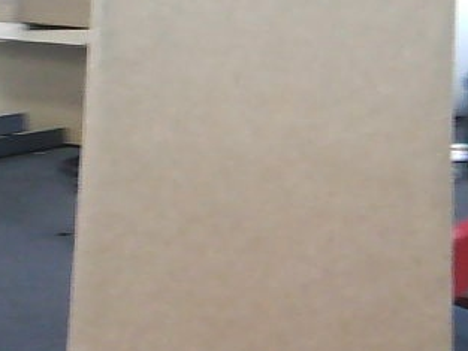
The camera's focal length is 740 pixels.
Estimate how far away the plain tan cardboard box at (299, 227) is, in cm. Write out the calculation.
True size ≈ 4.9 cm
Edges: (79, 223), (449, 230)
Apparent size = √((449 − 79)² + (230 − 223)²) = 370 px
Depth = focal length × true size / apparent size = 740 × 4.9 / 370 = 9.8 cm
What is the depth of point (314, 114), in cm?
9.8
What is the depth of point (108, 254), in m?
0.10
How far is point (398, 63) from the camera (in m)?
0.10
